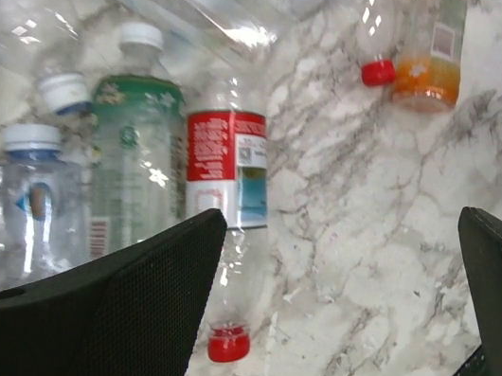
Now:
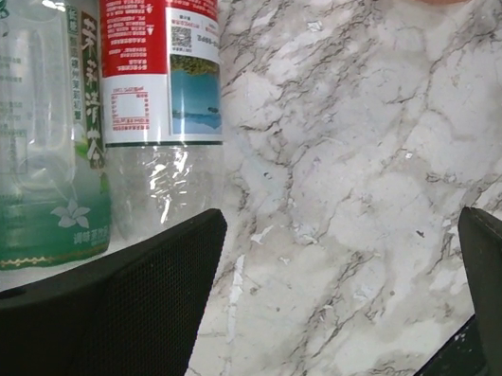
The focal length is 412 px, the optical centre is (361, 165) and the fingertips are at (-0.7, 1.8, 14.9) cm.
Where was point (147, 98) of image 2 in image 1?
[221, 197]
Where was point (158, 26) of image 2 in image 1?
[231, 147]
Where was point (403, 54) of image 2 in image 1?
[399, 151]
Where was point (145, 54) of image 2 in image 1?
[221, 167]
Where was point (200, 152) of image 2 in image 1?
[253, 234]
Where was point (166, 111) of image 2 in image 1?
[233, 206]
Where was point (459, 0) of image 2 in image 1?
[442, 111]
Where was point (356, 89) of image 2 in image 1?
[364, 179]
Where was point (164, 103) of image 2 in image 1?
[232, 201]
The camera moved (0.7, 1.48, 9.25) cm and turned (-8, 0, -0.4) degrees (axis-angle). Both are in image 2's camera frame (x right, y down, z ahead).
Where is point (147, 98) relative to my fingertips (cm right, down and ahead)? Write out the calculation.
Match in image 1: (221, 197)
Lens distortion: small
With the camera's turn undone = (221, 197) rotated by (8, 0, 0.4) degrees = (221, 138)
Disparity in x = 221 − 147 = 74 px
Pixels from centre = 221 − 361 = -140 px
Depth = (focal length × move right − pixels from centre × move ahead) / disparity = (412 × 0.7 − (-140) × 9.25) / 74 = (288.4 − (-1295)) / 74 = 1583.4 / 74 = 21.4 cm
Right of the camera = (x − centre x) × depth / focal length = (147 − 361) × 21.4 / 412 = -11.1 cm
Down from the camera = (y − centre y) × depth / focal length = (98 − 165) × 21.4 / 412 = -3.5 cm
From the fingertips = (right, down, depth) − fingertips = (-11.1, -3.5, 21.4) − (-0.7, 1.8, 14.9) = (-10.4, -5.3, 6.5) cm
Between the fingers? no
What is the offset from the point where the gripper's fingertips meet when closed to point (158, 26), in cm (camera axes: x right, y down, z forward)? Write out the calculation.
Match in image 1: (231, 147)
Lens distortion: small
With the camera's turn undone = (231, 147) rotated by (8, 0, 0.4) degrees = (229, 88)
Disparity in x = 229 − 158 = 71 px
Pixels from centre = 229 − 361 = -132 px
Depth = (focal length × move right − pixels from centre × move ahead) / disparity = (412 × 0.7 − (-132) × 9.25) / 71 = (288.4 − (-1221)) / 71 = 1509.4 / 71 = 21.3 cm
Right of the camera ≈ -10.6 cm
Down from the camera ≈ -7.3 cm
From the fingertips = (right, down, depth) − fingertips = (-10.6, -7.3, 21.3) − (-0.7, 1.8, 14.9) = (-9.9, -9.1, 6.4) cm
Between the fingers? no
